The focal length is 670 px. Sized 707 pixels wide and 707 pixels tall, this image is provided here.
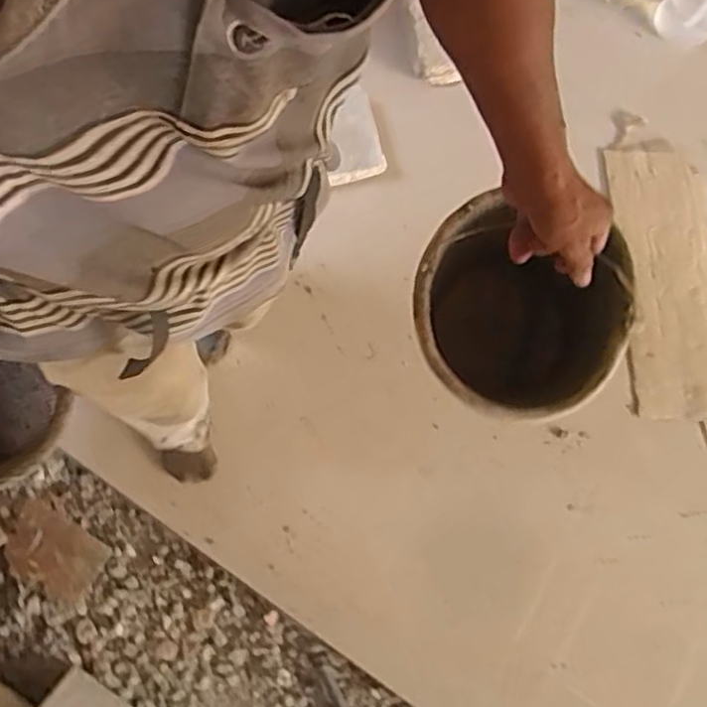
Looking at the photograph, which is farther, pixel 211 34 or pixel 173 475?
pixel 173 475

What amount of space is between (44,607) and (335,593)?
513mm

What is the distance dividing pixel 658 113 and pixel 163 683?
5.292 feet

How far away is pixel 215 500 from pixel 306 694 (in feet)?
1.201

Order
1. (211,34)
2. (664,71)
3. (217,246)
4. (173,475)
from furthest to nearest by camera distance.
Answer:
(664,71)
(173,475)
(217,246)
(211,34)

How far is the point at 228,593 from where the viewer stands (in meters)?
1.215

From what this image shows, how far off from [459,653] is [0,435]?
859 mm

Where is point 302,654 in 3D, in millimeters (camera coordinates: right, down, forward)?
(-101, 529, 1224)

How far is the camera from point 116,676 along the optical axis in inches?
45.43

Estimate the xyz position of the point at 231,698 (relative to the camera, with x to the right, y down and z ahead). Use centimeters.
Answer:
(-22.0, 59.3, 118.7)

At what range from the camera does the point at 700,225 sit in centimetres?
150.8

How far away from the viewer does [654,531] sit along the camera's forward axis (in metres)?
1.390

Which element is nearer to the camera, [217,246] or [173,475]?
[217,246]

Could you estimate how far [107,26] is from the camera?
21.9 cm

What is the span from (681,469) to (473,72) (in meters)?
1.149

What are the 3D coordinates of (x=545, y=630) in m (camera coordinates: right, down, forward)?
(0.332, 0.491, 1.294)

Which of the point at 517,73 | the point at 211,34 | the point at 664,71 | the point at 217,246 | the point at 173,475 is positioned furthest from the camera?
the point at 664,71

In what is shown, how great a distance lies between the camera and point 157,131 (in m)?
0.308

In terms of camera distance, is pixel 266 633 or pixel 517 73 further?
pixel 266 633

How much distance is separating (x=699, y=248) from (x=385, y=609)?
0.988 m

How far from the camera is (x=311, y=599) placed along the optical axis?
121.0 cm

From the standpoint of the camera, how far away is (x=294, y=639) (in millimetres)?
1225

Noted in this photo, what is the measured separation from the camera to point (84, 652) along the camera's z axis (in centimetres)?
115.2
